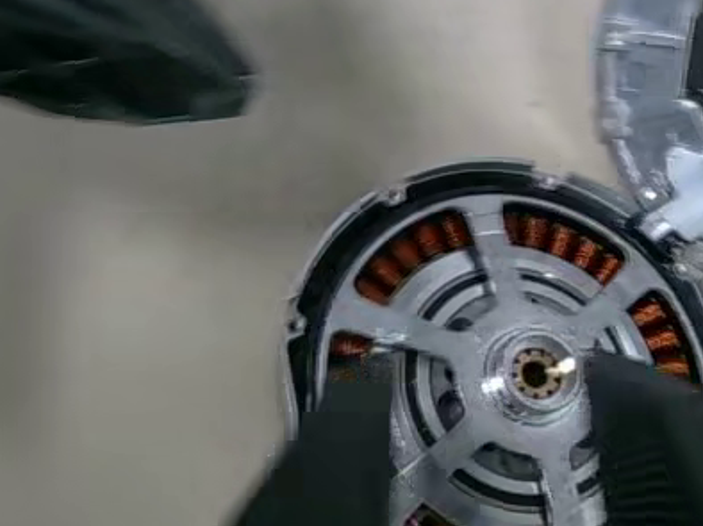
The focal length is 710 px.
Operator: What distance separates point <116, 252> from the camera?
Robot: Approximately 16cm
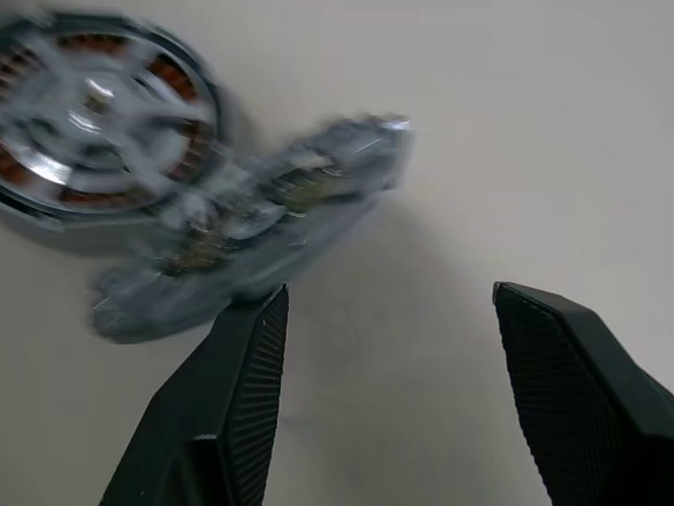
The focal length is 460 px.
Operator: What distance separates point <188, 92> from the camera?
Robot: Approximately 18cm
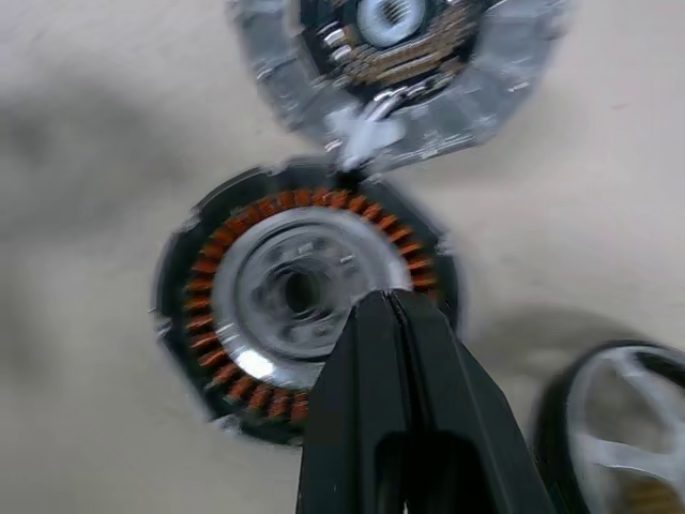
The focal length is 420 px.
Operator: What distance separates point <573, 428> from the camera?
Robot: Approximately 11cm
